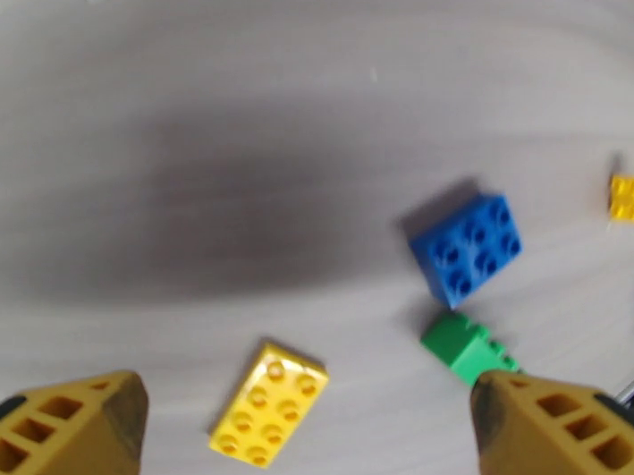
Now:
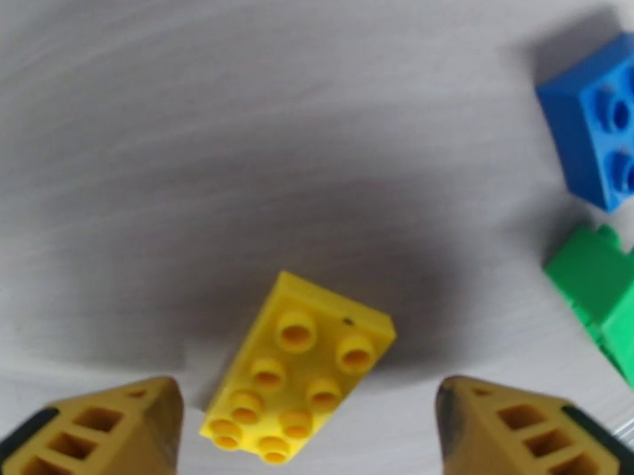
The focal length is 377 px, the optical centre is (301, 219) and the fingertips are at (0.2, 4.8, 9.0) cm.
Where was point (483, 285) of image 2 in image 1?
[383, 352]
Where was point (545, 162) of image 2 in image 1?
[417, 281]
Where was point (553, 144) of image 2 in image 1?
[421, 270]
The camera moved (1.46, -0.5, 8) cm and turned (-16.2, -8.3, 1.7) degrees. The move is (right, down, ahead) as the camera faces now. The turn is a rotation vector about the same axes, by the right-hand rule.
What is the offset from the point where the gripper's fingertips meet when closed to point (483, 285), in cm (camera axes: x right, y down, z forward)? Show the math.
Match in image 1: (383, 352)
Lens distortion: too large to triangulate
Depth ≈ 9.3 cm
Right of the camera ≈ 5.0 cm
Down from the camera ≈ 1.8 cm
Offset = (right, down, depth) - fingertips = (5.0, 1.8, 9.3) - (0.2, 4.8, 9.0) = (4.8, -3.0, 0.3) cm
Between the fingers? no
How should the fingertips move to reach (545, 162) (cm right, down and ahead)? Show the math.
Match in image 1: (417, 281)
Lens distortion: too large to triangulate
Depth ≈ 8.1 cm
Right of the camera ≈ 6.3 cm
Down from the camera ≈ -1.5 cm
Offset = (right, down, depth) - fingertips = (6.3, -1.5, 8.1) - (0.2, 4.8, 9.0) = (6.1, -6.3, -0.9) cm
Between the fingers? no
